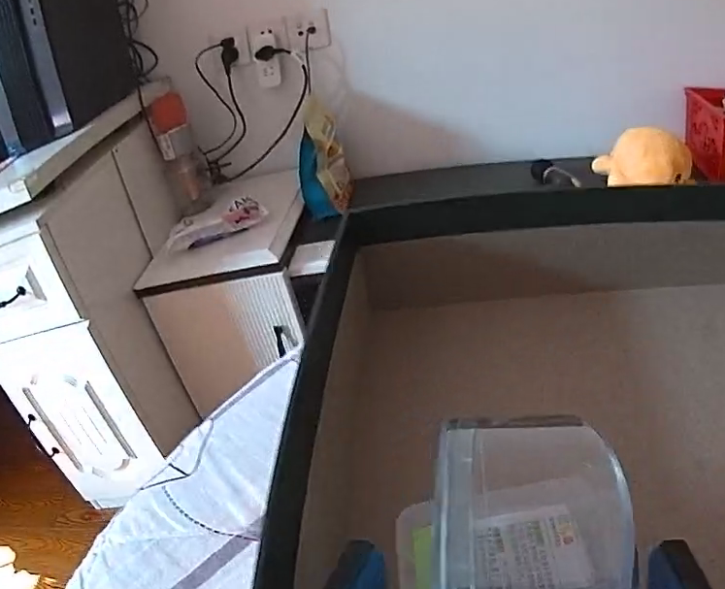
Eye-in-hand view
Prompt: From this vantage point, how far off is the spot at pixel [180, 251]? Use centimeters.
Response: 111.5 cm

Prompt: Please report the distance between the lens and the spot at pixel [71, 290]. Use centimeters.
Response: 89.7 cm

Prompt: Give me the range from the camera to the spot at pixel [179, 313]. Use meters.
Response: 1.086 m

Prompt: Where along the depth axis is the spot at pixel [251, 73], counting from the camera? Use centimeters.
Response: 120.8 cm

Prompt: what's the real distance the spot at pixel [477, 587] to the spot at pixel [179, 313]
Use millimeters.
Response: 1068 mm

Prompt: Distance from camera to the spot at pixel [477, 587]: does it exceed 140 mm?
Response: Nope

